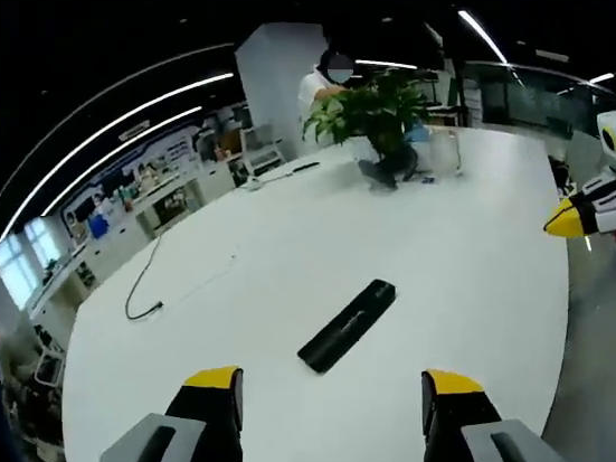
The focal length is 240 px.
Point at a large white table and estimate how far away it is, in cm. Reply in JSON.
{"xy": [468, 256], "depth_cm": 33.2}
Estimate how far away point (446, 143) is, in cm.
54.4
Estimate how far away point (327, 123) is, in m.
0.61
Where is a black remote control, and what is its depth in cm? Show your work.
Location: (347, 324)
Edge pixels: (338, 313), (361, 336)
Span in pixels = sqrt((361 - 338)^2 + (336 - 313)^2) = 33 px
Real span: about 3.9 cm
Depth = focal length * real span / span in pixels = 240 * 3.9 / 33 = 28.4 cm
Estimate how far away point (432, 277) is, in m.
0.32
